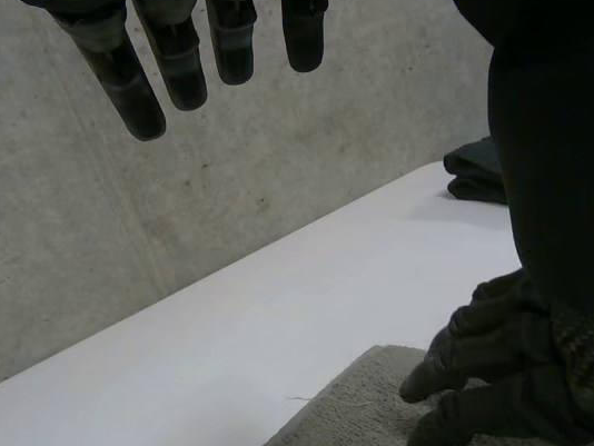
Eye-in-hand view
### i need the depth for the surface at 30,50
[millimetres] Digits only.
576

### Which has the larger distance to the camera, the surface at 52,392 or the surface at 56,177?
surface at 56,177

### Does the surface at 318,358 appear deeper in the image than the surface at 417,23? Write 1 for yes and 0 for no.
0

